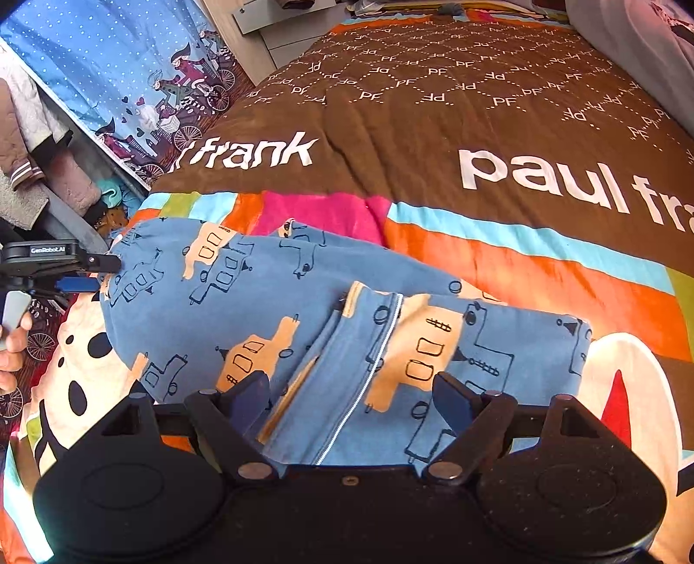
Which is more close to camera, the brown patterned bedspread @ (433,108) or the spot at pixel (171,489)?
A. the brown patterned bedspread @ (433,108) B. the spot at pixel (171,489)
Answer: B. the spot at pixel (171,489)
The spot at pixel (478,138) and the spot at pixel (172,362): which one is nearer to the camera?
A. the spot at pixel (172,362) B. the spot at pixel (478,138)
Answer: A. the spot at pixel (172,362)
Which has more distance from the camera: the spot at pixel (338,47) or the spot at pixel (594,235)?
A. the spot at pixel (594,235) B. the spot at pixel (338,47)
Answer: B. the spot at pixel (338,47)
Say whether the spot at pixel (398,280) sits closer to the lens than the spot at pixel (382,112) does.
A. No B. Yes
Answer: B. Yes
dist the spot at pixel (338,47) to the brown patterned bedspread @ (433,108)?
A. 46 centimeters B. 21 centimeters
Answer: A. 46 centimeters
